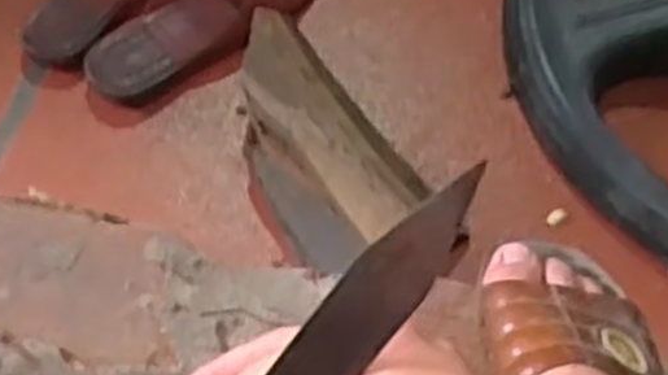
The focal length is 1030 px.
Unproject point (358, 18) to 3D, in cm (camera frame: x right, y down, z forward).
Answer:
(1.7, -12.9, 81.6)

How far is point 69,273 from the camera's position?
0.615 metres

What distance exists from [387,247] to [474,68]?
560 millimetres

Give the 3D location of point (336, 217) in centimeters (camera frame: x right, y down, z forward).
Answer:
(0.1, 2.0, 68.1)

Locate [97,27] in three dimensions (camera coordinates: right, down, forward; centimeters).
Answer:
(-18.0, -12.1, 78.1)

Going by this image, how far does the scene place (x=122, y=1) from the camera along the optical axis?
0.792 metres

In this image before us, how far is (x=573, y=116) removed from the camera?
0.742m

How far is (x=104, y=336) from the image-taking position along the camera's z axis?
0.593m

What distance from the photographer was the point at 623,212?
2.361ft

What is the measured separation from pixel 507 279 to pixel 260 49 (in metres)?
0.250

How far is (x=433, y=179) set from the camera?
753mm

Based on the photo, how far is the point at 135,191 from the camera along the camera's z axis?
738 mm

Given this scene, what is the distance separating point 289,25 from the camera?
78.2 cm

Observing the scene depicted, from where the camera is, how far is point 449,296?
62.3 cm
